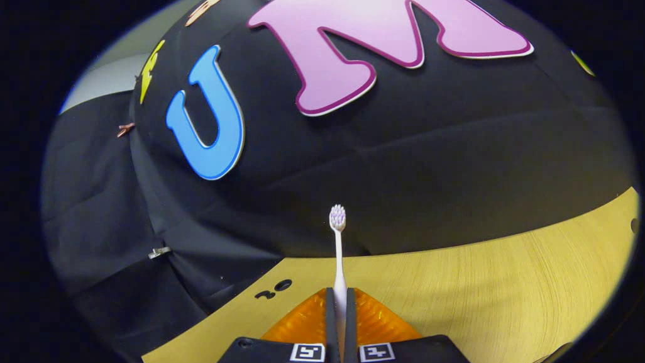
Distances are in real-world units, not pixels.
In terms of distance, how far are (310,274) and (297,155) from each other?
344 mm

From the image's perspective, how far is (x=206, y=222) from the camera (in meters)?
0.662

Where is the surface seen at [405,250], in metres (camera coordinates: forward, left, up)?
(0.368, -0.172, -0.157)

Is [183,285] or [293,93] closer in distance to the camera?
[293,93]

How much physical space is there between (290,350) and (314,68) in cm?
32.3

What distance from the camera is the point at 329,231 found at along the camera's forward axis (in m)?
0.432

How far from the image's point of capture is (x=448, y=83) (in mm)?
187

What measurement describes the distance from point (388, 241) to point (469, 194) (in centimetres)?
19.7

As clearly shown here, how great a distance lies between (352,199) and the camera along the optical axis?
1.156ft

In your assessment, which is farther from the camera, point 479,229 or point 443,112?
point 479,229

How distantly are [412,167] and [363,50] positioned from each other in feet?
0.659

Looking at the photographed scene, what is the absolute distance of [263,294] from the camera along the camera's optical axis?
0.450m

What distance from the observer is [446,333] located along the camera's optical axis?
0.142 meters

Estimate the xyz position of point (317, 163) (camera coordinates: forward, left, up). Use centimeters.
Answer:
(33.8, 0.8, 3.4)

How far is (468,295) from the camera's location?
0.601 feet

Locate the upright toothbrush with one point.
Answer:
[337, 253]

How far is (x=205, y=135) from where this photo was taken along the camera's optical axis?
409mm

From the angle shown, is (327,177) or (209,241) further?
(209,241)
